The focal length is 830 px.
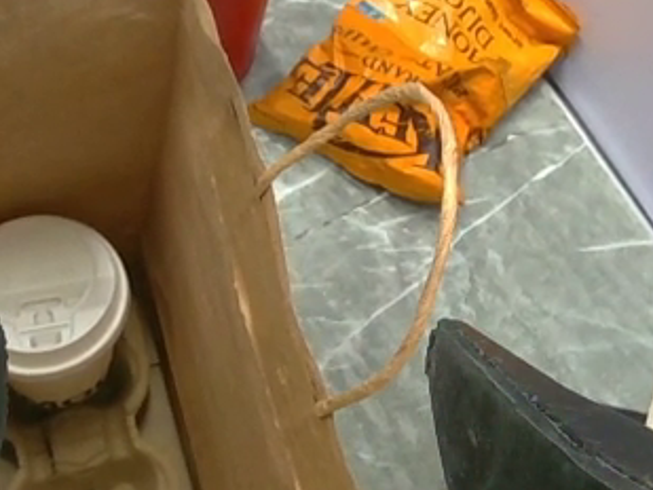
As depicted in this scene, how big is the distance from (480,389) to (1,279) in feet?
1.126

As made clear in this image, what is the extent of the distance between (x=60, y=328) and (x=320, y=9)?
1.251ft

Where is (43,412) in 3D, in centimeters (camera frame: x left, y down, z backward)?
(16.9, 10.0, -48.3)

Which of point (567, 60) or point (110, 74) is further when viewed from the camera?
point (567, 60)

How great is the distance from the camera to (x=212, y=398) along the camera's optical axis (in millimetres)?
402

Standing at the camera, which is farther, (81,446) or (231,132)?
(81,446)

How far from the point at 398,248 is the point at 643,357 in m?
0.196

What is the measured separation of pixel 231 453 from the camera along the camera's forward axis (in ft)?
1.242

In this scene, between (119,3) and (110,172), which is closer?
(119,3)

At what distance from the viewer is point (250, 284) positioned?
0.963 feet

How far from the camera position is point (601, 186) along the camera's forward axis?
67.5cm

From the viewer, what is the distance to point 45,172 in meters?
0.399

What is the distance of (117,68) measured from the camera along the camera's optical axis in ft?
1.103

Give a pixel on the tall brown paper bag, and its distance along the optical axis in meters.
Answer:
[66, 91], 0.341 meters

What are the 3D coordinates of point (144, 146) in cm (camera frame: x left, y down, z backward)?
(9.1, -4.9, -40.6)

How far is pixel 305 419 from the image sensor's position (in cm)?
26.4

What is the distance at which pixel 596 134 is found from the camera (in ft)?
2.267

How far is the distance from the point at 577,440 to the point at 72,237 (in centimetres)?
37.1
